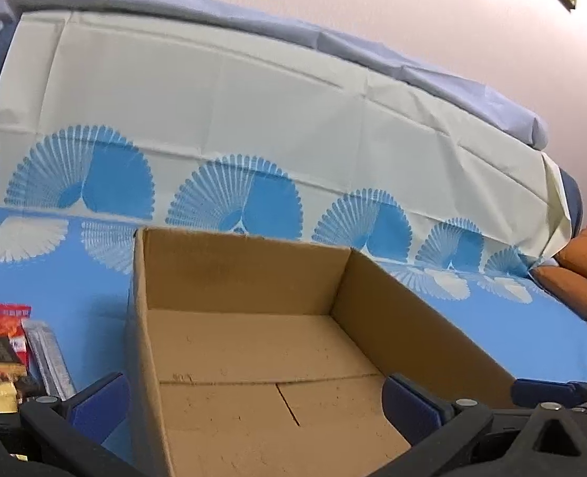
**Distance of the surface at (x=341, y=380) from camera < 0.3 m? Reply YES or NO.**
NO

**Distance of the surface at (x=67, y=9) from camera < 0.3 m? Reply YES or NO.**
NO

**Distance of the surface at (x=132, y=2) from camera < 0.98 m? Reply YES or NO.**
YES

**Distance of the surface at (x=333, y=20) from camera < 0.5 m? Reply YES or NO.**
NO

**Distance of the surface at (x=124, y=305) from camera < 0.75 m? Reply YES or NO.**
YES

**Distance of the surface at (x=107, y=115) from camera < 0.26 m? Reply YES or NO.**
NO

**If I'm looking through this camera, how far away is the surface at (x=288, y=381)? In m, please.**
0.380 m

